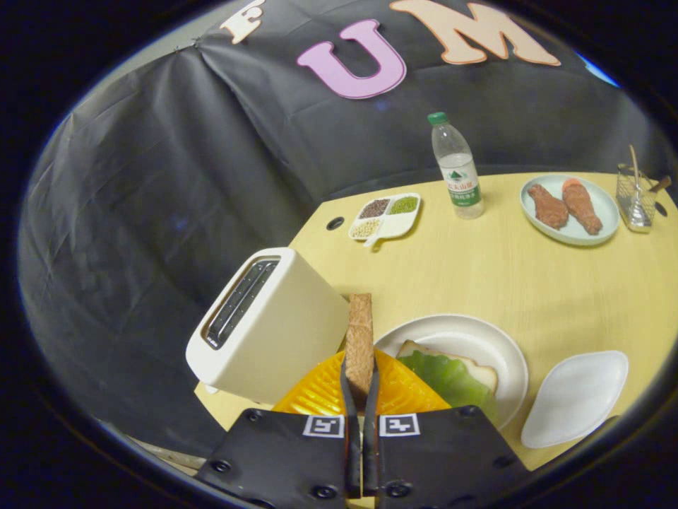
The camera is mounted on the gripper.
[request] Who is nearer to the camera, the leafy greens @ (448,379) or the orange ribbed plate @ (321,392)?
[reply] The orange ribbed plate
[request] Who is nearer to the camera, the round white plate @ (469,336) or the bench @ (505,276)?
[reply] The round white plate
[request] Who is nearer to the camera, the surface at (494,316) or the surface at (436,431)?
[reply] The surface at (436,431)
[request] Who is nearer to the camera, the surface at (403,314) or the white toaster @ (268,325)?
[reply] The white toaster @ (268,325)
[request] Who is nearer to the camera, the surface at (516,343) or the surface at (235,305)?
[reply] The surface at (516,343)
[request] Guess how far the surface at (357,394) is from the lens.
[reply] Roughly 9 centimetres
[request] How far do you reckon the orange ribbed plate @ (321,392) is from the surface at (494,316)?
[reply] Roughly 25 centimetres
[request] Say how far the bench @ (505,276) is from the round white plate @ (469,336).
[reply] Roughly 12 centimetres
